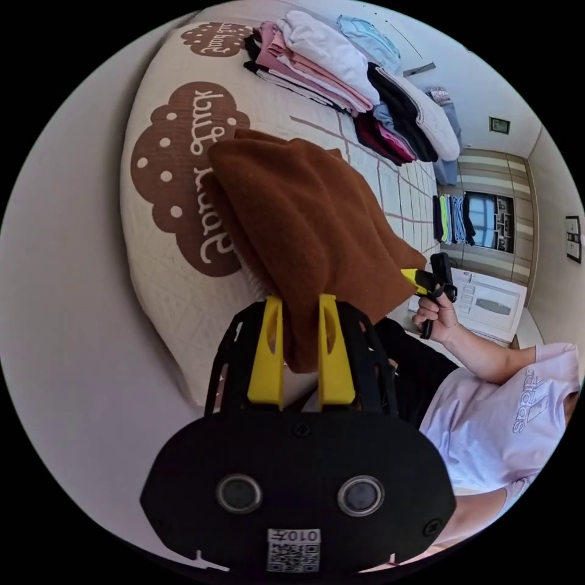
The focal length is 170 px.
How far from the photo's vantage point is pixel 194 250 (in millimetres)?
230

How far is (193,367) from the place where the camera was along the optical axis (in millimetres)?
272

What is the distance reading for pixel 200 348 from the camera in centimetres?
27.1

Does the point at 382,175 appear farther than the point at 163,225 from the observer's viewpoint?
Yes

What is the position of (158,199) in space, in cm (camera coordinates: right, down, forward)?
(-19.8, -14.3, 17.5)

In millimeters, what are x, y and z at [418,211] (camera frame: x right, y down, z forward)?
(806, -562, 852)

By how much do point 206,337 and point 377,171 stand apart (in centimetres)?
75.3

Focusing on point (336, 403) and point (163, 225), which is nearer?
point (336, 403)

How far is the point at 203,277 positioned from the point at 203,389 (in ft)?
0.751

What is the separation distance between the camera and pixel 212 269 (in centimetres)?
25.3

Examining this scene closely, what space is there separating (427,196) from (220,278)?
159.8 cm

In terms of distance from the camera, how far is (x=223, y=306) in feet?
0.916

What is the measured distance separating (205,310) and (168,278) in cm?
8.0

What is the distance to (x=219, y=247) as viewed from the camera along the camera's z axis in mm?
250

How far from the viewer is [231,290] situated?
28.1 centimetres

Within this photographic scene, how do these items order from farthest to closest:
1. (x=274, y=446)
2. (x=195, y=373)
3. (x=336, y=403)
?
(x=195, y=373) > (x=336, y=403) > (x=274, y=446)

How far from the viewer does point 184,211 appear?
0.672ft

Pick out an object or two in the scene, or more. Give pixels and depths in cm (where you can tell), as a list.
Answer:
- person (506,420)
- folded brown sweater (304,225)
- cream bed cover (164,262): 20.9 cm
